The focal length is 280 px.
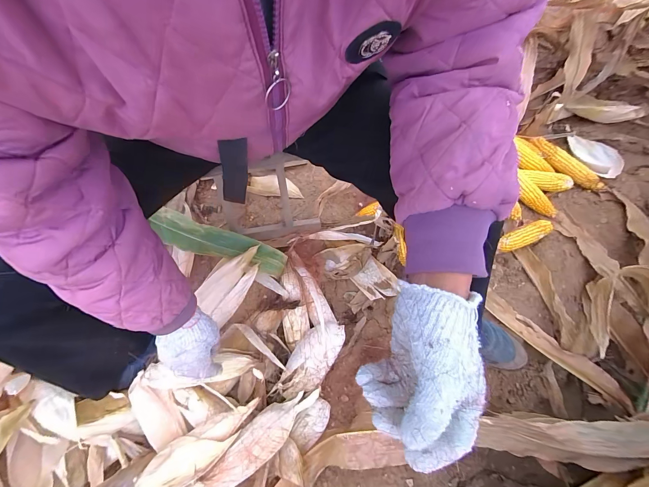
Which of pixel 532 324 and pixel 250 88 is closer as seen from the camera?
pixel 250 88

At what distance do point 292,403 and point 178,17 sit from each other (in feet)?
1.817

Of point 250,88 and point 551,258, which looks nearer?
point 250,88

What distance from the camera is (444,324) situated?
7.85 inches

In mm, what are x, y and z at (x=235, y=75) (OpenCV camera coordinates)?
(-57, -108, 182)

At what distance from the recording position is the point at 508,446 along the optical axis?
19.43 inches

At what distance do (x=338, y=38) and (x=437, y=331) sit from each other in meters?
0.220

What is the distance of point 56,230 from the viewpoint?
9.59 inches

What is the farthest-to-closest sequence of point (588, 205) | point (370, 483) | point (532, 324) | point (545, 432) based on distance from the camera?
point (588, 205)
point (532, 324)
point (370, 483)
point (545, 432)

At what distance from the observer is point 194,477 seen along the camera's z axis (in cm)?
49.0

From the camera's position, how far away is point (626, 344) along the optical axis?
2.097 feet

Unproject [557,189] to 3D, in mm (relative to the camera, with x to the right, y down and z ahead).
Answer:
(620, -143, 755)

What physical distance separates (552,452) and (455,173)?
1.728 ft

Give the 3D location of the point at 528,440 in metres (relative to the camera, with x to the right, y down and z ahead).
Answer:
(0.340, 0.329, 0.474)

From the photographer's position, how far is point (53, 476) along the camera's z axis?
0.546 m

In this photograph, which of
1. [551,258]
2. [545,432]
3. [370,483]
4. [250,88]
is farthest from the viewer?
[551,258]

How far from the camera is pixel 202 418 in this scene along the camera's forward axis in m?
0.562

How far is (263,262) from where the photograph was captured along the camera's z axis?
2.062ft

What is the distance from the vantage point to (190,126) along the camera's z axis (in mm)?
222

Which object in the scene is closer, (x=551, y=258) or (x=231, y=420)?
(x=231, y=420)

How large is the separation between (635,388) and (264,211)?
0.942 metres

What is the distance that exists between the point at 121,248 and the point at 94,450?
526 mm

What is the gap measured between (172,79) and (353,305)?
629mm
